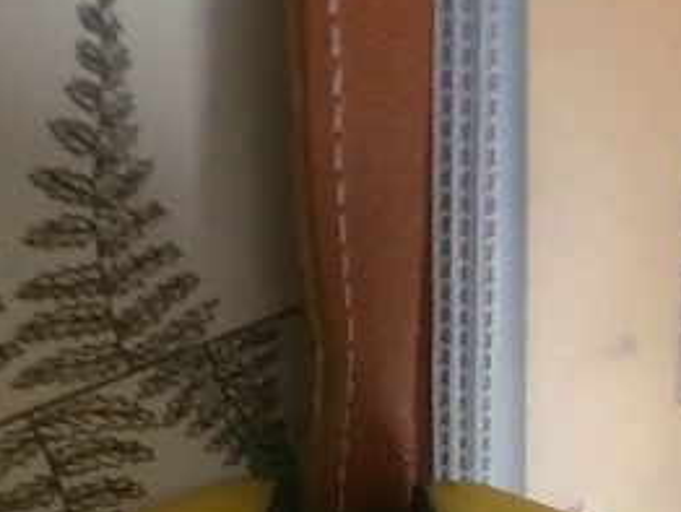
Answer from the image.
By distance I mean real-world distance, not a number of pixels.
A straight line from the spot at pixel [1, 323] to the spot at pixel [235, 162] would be 22 mm long.
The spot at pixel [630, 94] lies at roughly 89 mm from the camera.
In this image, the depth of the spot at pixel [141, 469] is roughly 86 mm.
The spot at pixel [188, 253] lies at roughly 82 mm from the camera.
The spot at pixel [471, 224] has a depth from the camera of 85 mm.
